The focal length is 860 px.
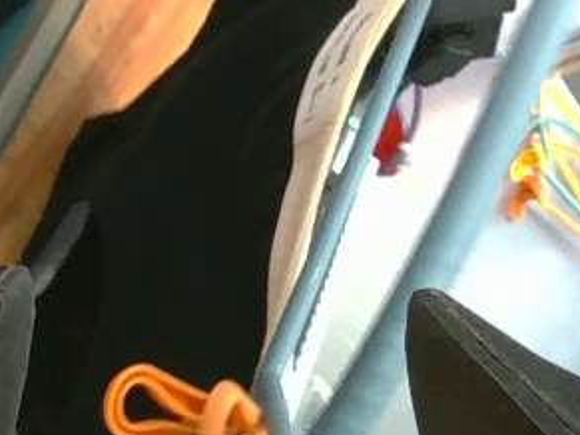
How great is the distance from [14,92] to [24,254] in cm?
10.7

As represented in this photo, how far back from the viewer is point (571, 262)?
3.029ft

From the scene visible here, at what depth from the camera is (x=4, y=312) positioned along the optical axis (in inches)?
5.04

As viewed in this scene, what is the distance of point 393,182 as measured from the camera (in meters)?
0.700

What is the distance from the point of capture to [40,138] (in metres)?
0.450

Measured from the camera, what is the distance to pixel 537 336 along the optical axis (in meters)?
0.828

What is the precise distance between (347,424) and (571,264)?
0.812 metres

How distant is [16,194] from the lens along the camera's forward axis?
431 millimetres

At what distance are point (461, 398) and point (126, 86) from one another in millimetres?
419

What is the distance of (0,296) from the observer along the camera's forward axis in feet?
0.416

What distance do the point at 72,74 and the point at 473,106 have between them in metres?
0.475

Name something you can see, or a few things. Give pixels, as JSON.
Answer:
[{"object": "orange plastic clip", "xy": [182, 416]}]

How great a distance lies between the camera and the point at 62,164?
1.486 ft

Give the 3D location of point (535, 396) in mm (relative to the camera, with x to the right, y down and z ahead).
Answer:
(26, 19, 96)

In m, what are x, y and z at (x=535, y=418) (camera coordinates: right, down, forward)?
(0.025, 0.020, 0.091)
